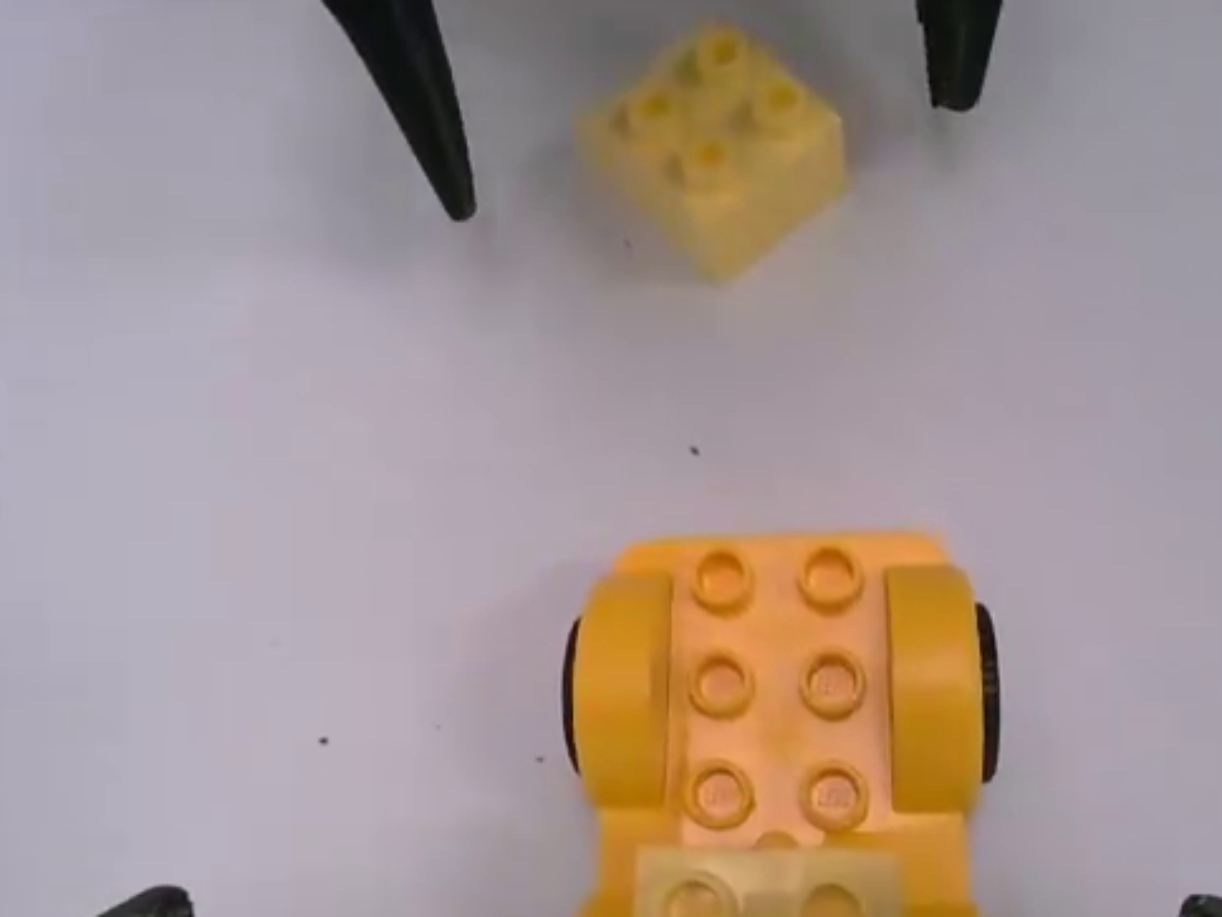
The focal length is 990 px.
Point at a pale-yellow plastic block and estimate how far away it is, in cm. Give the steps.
Position in the image: (718, 145)
Opposite edges: (646, 76), (801, 221)
Size in the image = sqrt((801 - 646)^2 + (221 - 76)^2) = 212 px
True size ≈ 4.0 cm
Depth = focal length * true size / size in the image = 990 * 4.0 / 212 = 18.7 cm
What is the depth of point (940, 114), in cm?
19.8
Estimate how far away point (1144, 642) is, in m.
0.159
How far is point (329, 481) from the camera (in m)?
0.193
